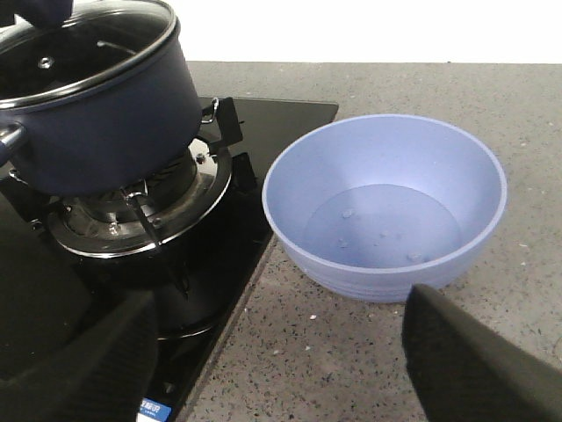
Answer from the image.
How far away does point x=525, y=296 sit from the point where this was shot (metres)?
Around 0.277 metres
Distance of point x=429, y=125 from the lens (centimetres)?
Around 30.5 centimetres
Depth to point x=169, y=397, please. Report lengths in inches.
Around 10.5 inches
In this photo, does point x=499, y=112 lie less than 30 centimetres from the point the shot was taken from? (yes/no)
No
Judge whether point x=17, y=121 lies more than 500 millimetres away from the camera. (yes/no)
No
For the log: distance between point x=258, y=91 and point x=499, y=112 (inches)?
Around 10.7 inches
